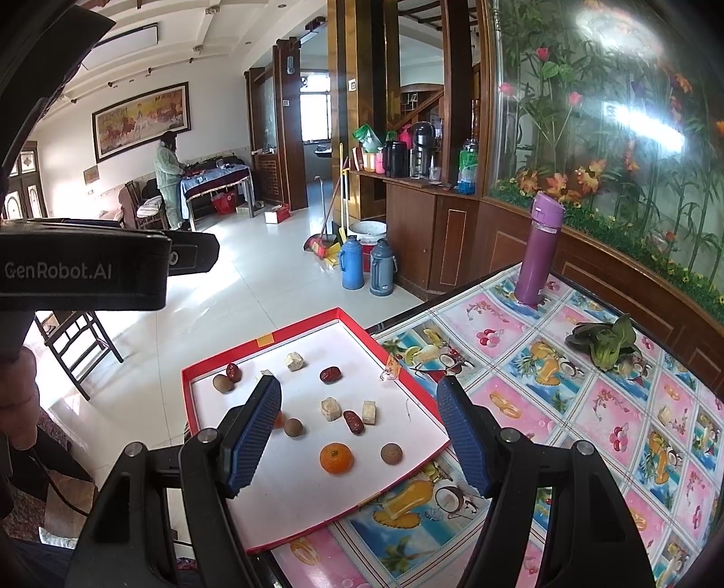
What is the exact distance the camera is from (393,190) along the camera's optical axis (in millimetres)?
1620

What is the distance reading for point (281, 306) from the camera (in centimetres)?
178.0

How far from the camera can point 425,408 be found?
12.22 inches

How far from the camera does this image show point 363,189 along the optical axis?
2048 mm

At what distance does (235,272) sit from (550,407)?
92.23 inches

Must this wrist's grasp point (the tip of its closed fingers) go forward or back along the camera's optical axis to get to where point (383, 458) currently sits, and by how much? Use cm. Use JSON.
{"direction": "forward", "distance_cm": 12.8}

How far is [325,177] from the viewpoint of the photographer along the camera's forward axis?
4658mm

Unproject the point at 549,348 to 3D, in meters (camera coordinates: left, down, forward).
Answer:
(-0.329, 0.074, 0.396)

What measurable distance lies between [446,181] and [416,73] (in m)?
4.842

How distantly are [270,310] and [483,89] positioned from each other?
6.015ft

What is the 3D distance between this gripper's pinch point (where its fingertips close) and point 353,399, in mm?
212

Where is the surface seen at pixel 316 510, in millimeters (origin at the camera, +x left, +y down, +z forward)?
(41, 198, 214)

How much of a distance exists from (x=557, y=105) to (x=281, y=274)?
7.037 ft

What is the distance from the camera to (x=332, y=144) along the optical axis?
6.683ft

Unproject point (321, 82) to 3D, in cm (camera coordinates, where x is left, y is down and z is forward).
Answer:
(76.1, -455.1, 429.1)

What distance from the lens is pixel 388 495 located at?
237 millimetres

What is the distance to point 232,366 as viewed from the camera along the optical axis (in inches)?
13.66

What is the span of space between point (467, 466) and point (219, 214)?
453.1 centimetres

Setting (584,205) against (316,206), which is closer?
(584,205)

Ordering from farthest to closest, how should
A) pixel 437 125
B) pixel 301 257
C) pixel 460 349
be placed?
1. pixel 301 257
2. pixel 437 125
3. pixel 460 349

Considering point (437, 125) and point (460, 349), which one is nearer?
point (460, 349)

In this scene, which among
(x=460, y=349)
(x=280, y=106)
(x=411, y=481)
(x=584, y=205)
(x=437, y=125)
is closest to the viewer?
(x=411, y=481)

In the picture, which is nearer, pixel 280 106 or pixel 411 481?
pixel 411 481

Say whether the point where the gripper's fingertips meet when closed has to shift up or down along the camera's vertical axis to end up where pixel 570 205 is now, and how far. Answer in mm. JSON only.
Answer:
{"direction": "up", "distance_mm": 506}

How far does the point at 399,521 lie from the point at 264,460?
155 millimetres

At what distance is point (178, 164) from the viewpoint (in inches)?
104.26

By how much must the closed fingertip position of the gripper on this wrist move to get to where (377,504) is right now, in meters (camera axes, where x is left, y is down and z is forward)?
(-0.018, 0.163, 0.099)
